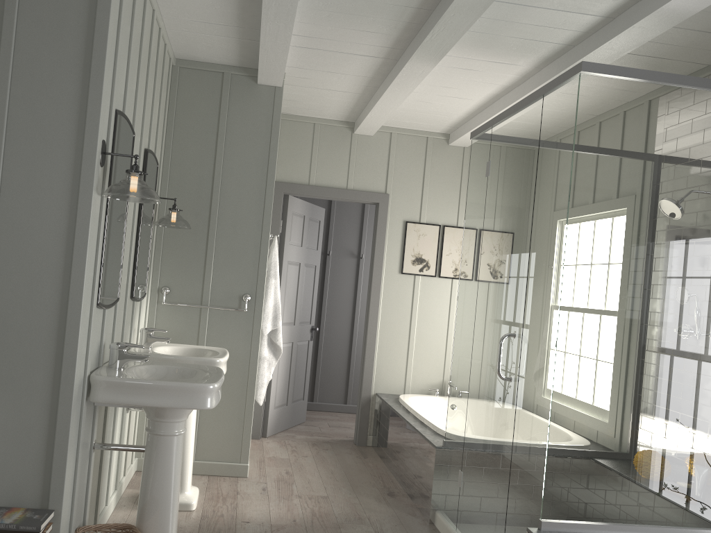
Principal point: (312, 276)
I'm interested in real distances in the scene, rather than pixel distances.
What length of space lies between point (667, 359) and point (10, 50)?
288 centimetres

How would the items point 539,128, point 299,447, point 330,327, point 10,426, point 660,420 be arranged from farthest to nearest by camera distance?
point 330,327 → point 299,447 → point 539,128 → point 660,420 → point 10,426

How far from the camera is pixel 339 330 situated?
6.62 m

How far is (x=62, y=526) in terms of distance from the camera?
93.6 inches

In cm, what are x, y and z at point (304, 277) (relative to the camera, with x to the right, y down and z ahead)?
(-8, 2, 572)

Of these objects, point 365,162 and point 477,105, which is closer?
point 477,105

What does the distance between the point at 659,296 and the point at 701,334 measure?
9.7 inches

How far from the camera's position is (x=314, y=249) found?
5904 millimetres

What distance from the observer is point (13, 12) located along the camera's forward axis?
2.33m

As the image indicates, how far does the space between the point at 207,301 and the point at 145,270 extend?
576 millimetres

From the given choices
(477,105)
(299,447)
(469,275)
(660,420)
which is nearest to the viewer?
(660,420)

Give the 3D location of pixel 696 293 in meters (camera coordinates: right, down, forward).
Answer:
(1.59, 0.07, 2.55)

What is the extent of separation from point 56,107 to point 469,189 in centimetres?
232

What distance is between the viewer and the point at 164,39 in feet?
12.1

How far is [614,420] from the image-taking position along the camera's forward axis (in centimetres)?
251

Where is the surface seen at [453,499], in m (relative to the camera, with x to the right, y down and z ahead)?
(0.79, 1.25, 3.44)

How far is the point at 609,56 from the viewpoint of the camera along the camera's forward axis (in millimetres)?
3201

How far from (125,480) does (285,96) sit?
2969mm

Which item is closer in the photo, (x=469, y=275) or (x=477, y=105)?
(x=469, y=275)

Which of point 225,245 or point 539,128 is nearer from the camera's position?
point 539,128

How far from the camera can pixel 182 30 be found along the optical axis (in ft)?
11.9

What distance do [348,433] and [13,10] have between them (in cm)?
444

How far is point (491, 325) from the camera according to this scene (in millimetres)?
3138
